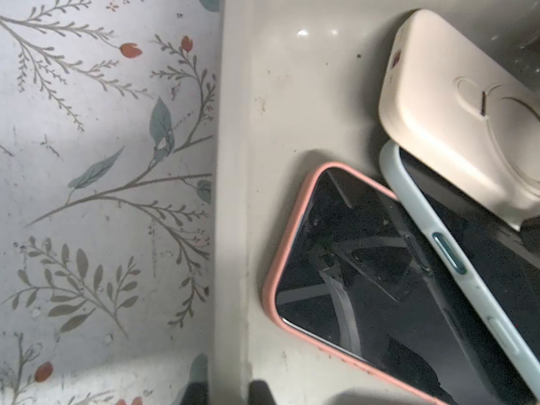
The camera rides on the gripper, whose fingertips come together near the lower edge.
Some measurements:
Q1. Would moving the gripper 10 cm in its pointing direction leave it still before the pink-cased phone at (273, 278)? Return JSON.
A1. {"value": false}

Q2. alignment move for the pink-cased phone at (273, 278), in centimetres? A rough figure will do. Return JSON. Positive means right and down.
A2. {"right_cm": 2, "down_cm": 0}

